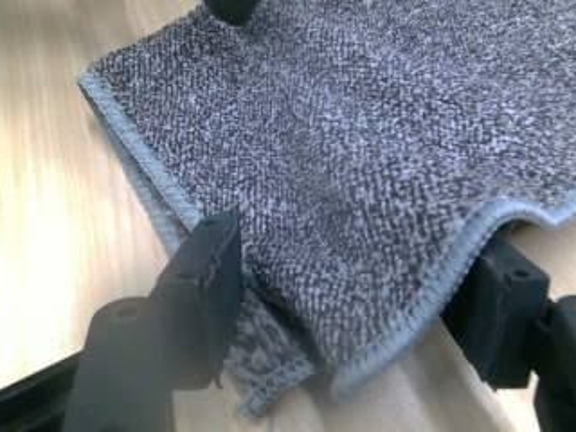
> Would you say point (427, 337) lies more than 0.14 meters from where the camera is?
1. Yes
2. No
2. No
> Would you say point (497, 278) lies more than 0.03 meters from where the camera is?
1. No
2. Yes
2. Yes
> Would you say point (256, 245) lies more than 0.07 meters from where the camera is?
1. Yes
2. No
1. Yes
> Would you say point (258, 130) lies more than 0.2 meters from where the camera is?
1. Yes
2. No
2. No
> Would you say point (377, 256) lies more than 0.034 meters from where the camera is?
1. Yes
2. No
1. Yes
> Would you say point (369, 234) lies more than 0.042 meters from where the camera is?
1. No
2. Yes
2. Yes
